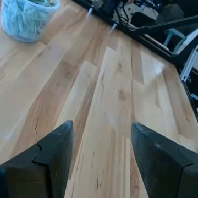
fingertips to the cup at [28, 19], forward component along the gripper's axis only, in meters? 0.248 m
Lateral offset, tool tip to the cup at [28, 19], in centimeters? left by 11.8 cm
